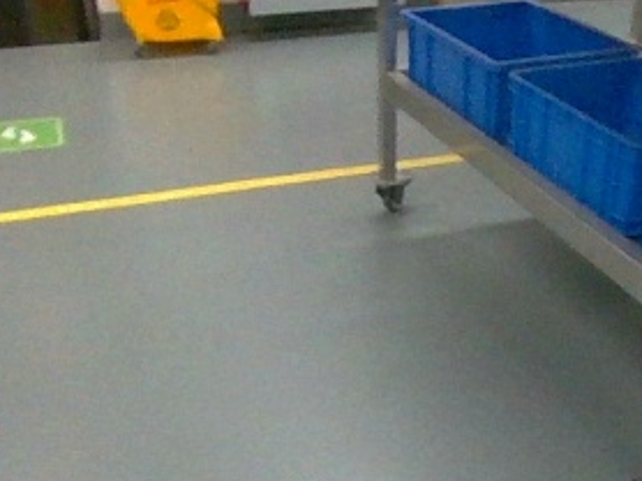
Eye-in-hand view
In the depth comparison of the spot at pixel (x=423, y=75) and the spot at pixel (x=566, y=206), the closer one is the spot at pixel (x=566, y=206).
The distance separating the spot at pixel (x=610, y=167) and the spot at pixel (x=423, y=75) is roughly seventy-seven centimetres.
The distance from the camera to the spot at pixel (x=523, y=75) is one hundred eighty-five centimetres.
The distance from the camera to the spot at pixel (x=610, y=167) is one hundred fifty-three centimetres.
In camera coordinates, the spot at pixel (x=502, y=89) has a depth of one hundred eighty-seven centimetres.
